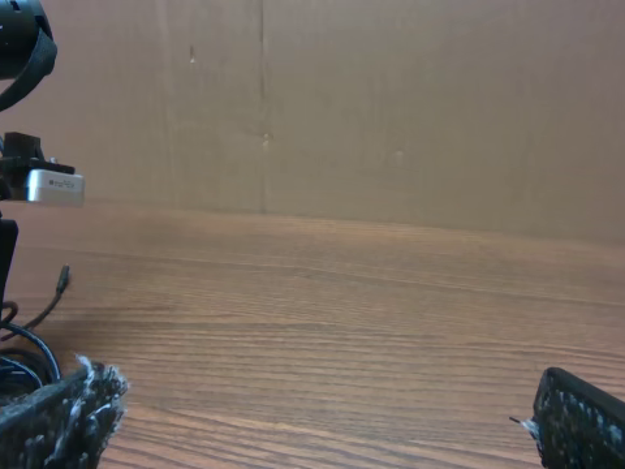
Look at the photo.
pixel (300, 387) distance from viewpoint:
13.4 inches.
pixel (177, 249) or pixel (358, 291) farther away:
Pixel (177, 249).
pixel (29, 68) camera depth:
10.5 inches.
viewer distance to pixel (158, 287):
18.4 inches.
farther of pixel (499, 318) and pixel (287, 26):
Pixel (287, 26).
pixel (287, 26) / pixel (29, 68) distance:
14.0 inches.
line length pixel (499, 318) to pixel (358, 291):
5.8 inches.
